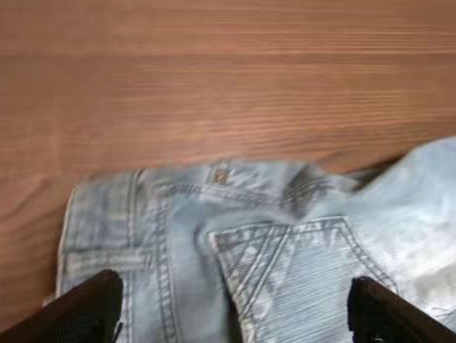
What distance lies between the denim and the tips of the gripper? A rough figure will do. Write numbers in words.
Thirteen centimetres
